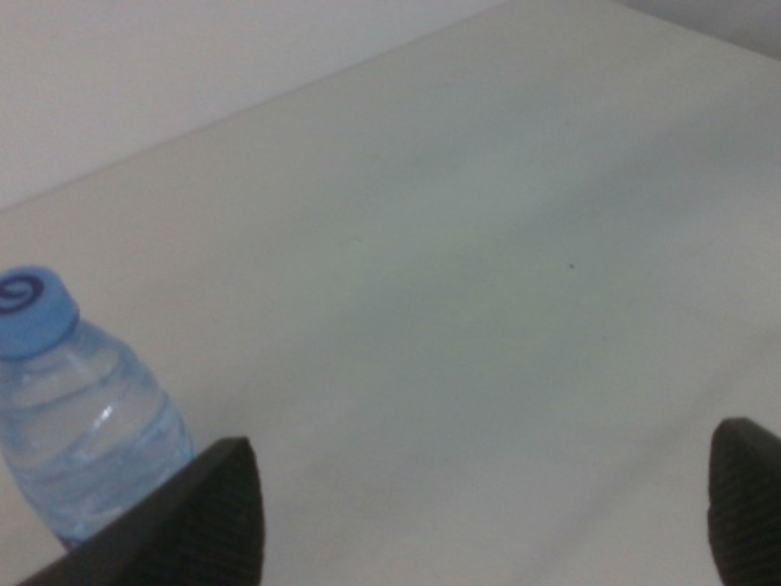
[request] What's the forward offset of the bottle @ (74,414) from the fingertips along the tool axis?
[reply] 130 mm in the pointing direction.
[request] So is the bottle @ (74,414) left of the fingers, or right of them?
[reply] Left, I think.
